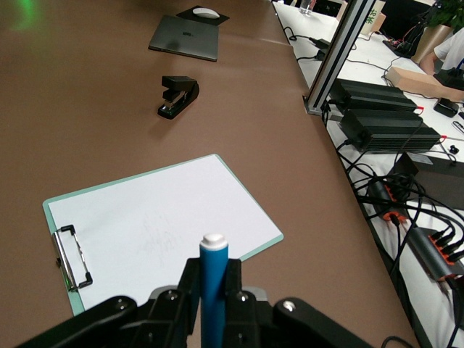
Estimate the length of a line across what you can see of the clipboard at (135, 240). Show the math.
True span ≈ 30.9 cm
Opposite edges: (59, 261), (260, 206)
Span in the image = sqrt((260 - 59)^2 + (261 - 206)^2) = 208 px
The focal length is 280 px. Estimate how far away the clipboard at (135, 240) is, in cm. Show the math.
Distance = focal length * true span / span in the image = 280 * 30.9 / 208 = 41.6 cm
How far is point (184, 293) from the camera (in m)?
0.122
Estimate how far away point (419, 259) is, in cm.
50.5
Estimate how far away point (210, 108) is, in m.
0.693
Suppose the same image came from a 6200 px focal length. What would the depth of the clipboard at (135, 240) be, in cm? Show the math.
Distance = focal length * true span / span in the image = 6200 * 30.9 / 208 = 921.1 cm
